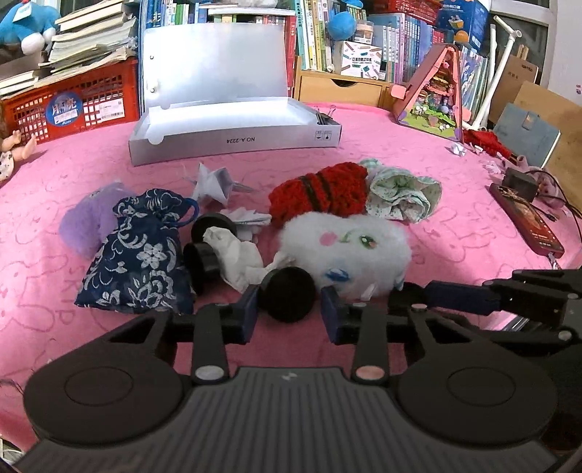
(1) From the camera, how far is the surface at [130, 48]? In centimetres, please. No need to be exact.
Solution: Roughly 37 centimetres.
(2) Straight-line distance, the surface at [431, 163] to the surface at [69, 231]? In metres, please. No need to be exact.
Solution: Best guess: 0.49 metres.
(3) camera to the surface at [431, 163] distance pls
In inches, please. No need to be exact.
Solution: Close to 16 inches.
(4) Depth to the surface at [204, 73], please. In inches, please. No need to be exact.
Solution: Close to 19 inches.
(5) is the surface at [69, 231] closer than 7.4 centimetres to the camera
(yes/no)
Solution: No.
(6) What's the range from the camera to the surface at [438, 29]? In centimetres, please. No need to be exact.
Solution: About 60 centimetres.
